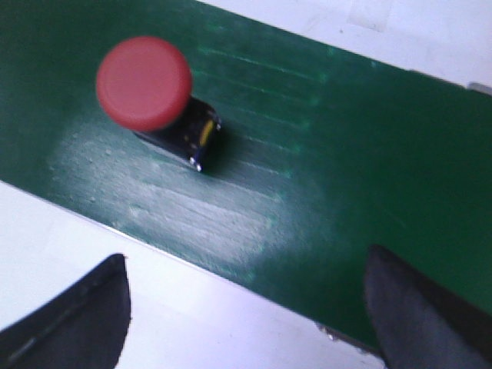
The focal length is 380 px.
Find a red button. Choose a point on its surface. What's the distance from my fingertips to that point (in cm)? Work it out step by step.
Where the fingertips would meet: pixel (253, 279), depth ≈ 11.7 cm
Red button: pixel (144, 74), depth ≈ 14.6 cm
Forward = object depth - fingertip depth = 14.6 - 11.7 = 2.9 cm
Right of the fingertips ≈ -4.1 cm
Down from the fingertips ≈ -7.1 cm
Distance = √(forward² + right² + down²) = √(2.9² + (-4.1)² + (-7.1)²) = 8.7 cm
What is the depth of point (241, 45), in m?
0.230
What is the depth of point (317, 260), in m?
0.202
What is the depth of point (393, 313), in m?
0.096
